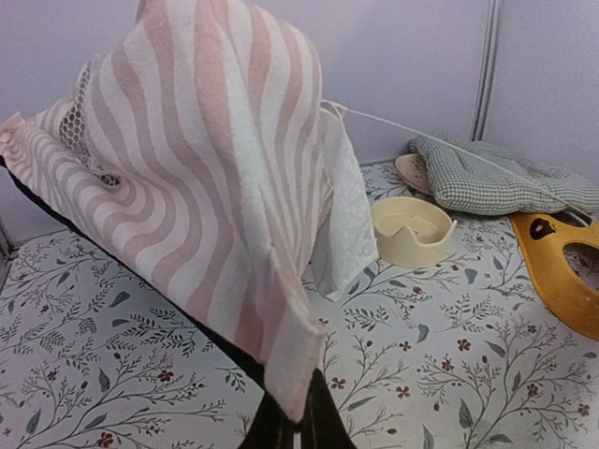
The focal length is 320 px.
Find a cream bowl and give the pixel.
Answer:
[412,228]

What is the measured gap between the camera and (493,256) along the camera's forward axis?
0.414 metres

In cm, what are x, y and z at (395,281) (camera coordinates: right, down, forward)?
(12.4, 7.7, 38.4)

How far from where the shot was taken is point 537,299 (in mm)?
337

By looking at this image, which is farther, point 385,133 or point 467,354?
point 385,133

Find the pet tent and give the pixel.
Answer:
(187, 187)

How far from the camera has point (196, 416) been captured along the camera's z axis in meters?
0.238

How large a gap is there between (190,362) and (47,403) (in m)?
0.169

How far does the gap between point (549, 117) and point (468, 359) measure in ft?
2.226

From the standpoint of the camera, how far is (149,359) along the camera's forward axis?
28.5 centimetres

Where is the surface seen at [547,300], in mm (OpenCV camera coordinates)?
(338, 108, 329)

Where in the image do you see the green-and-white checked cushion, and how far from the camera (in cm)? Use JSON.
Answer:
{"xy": [486, 178], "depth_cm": 45.1}

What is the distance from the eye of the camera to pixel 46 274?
0.375 m

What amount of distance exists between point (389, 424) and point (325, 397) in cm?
21.9

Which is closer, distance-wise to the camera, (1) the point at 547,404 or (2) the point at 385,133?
(1) the point at 547,404

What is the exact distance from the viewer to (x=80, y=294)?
352 millimetres

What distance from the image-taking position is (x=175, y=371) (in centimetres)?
27.6

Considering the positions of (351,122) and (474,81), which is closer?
(351,122)

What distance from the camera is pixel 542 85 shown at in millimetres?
584

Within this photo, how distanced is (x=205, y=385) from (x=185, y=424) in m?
0.044

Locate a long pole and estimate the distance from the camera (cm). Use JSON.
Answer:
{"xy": [393, 123], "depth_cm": 68.8}

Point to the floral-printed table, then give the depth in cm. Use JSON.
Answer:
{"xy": [450, 374], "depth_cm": 26.8}
